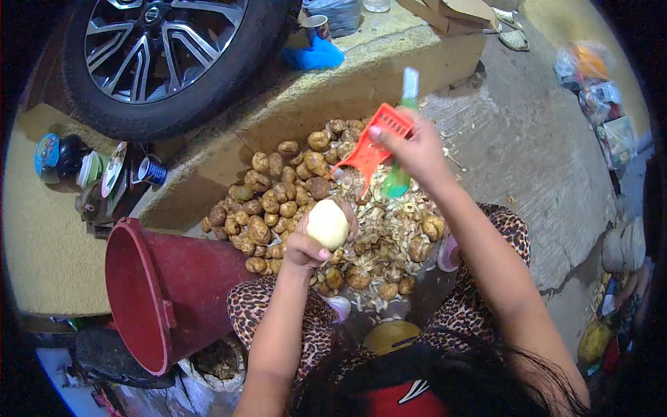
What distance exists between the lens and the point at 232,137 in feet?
1.817

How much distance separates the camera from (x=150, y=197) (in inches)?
22.79

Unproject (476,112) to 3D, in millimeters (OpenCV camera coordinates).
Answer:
(586, -385, 666)

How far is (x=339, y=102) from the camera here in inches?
25.19

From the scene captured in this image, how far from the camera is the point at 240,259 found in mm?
730

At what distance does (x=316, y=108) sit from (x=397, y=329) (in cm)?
74.9

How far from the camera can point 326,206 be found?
25.8 centimetres

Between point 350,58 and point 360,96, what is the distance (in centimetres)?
15.2

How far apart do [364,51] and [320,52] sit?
12.8 centimetres

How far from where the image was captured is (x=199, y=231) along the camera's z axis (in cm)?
87.4

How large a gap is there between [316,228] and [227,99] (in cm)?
44.2

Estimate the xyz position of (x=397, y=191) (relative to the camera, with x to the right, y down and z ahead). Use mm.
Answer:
(209, -49, 669)

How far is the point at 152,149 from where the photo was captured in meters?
0.474

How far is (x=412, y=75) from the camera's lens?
0.241 meters

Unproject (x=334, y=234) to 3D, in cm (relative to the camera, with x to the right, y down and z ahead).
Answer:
(0.3, 3.3, 26.0)

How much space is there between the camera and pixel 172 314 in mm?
311
